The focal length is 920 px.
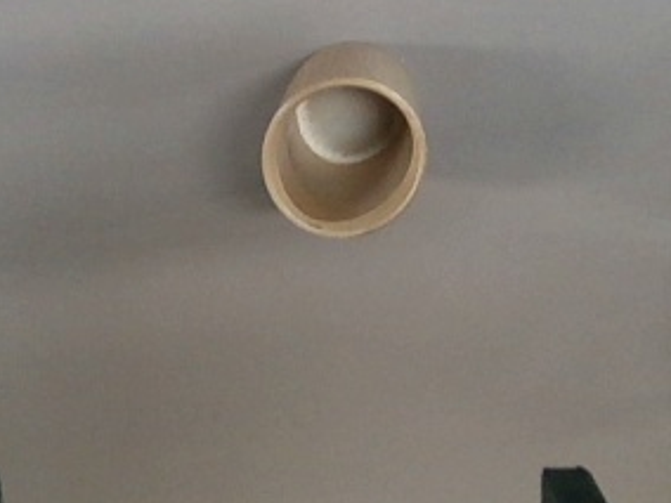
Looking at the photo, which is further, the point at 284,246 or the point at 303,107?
the point at 284,246

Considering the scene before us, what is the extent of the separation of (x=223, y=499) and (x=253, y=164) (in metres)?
0.248

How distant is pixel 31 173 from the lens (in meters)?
0.583

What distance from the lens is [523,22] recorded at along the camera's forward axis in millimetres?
533

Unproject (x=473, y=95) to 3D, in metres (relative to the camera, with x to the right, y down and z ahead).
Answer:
(0.084, -0.095, 0.551)

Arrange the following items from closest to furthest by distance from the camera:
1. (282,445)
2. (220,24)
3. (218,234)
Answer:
(220,24)
(218,234)
(282,445)

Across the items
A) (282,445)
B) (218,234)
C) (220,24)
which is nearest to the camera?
(220,24)

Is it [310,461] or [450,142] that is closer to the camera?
[450,142]

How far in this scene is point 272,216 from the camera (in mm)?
586

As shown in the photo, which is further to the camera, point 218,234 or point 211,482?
point 211,482

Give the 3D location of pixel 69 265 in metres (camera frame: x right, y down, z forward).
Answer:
(-0.175, 0.009, 0.605)

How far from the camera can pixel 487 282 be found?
59.6 centimetres

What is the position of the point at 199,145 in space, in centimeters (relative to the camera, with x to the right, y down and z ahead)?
(-8.5, -6.7, 57.1)

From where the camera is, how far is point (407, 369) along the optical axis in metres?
0.622

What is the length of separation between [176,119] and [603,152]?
0.265m

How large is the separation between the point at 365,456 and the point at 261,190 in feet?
0.667

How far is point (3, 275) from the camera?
61.0 centimetres

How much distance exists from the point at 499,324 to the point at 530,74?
166mm

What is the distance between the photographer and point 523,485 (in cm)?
65.1

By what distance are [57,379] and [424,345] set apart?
0.250 m

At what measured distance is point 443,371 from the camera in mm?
621

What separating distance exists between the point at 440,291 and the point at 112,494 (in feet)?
0.914

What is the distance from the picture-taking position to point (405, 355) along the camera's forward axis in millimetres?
618
